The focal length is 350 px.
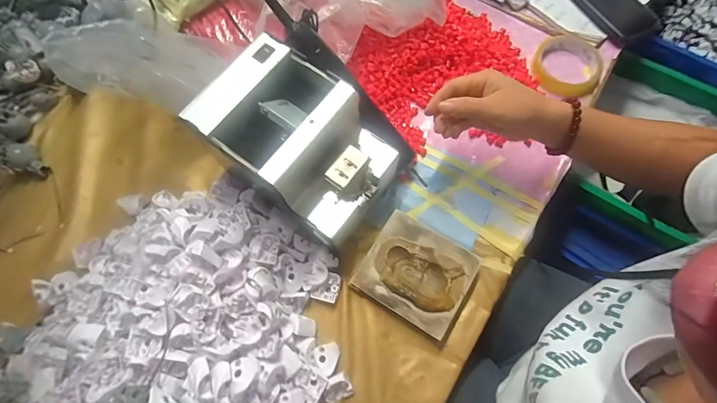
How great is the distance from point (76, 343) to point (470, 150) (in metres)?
0.50

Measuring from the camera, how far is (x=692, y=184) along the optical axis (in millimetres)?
312

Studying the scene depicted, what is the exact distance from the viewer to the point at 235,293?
0.36 metres

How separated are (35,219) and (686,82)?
1.35 meters

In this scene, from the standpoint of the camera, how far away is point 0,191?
0.47 metres

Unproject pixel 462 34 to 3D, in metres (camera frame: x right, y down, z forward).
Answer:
(0.150, -0.241, 0.509)

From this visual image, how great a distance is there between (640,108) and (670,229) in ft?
1.14

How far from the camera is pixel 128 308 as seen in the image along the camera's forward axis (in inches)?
13.68

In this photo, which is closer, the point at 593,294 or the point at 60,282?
the point at 593,294

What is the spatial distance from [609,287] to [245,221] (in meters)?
0.36

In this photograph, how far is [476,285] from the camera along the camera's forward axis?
0.42 m

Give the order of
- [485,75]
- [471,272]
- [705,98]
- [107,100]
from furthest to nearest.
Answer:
[705,98] > [107,100] > [471,272] > [485,75]

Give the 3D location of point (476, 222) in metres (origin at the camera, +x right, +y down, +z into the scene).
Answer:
(0.148, 0.027, 0.443)

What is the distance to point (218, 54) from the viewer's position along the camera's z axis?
42.8cm

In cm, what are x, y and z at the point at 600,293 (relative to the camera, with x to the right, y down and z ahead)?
(20.6, 7.9, 30.0)

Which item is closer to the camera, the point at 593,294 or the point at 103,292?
the point at 593,294

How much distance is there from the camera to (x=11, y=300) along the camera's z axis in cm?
42.5

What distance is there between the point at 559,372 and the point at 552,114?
0.24 meters

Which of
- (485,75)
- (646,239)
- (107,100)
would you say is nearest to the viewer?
(485,75)

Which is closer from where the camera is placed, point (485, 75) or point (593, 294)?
point (593, 294)

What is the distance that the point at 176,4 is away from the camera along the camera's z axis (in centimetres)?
48.2

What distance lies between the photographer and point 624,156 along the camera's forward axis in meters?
0.38

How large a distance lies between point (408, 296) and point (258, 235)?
0.18 m
